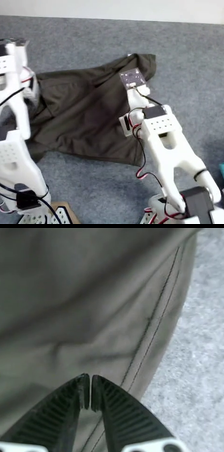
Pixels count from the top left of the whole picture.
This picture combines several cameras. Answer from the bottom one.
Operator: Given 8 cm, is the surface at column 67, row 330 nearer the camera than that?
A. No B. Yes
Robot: A
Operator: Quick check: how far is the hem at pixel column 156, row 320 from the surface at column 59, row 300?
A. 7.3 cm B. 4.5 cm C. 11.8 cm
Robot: A
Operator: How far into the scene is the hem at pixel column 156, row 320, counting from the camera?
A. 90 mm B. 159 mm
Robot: B
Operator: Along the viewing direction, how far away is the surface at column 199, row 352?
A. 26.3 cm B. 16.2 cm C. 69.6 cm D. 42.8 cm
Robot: B
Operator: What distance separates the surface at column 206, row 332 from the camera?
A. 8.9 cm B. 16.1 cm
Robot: B
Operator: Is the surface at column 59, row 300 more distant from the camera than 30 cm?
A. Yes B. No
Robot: B
